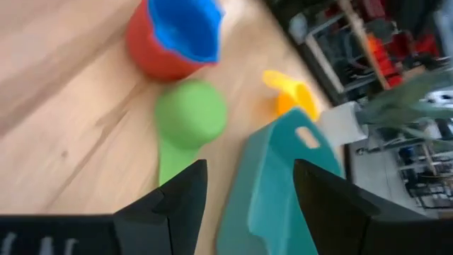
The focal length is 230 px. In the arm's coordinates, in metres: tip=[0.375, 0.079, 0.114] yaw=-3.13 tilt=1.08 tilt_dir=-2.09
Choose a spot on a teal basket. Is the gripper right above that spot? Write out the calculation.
Teal basket: at (263, 225)
Spot straight below the gripper: (140, 202)
Offset right in the image ≈ 0.162 m
Offset up in the image ≈ -0.005 m
Image right, in the arm's axes = (cos(yaw), sin(yaw)) = (cos(-3.13), sin(-3.13)) = (-1.000, -0.012)
Image up, in the arm's axes = (-sin(yaw), cos(yaw)) = (0.012, -1.000)
Move = offset right * image right + offset up * image up = 0.162 * (-1.000, -0.012) + (-0.005) * (0.012, -1.000) = (-0.162, 0.003) m
New position = tip + move = (0.375, 0.079) + (-0.162, 0.003) = (0.213, 0.082) m
Length of the move = sqrt((-0.162)^2 + 0.003^2) = 0.162 m
Lined up (within 0.02 m)? 0.162 >= 0.02, so no
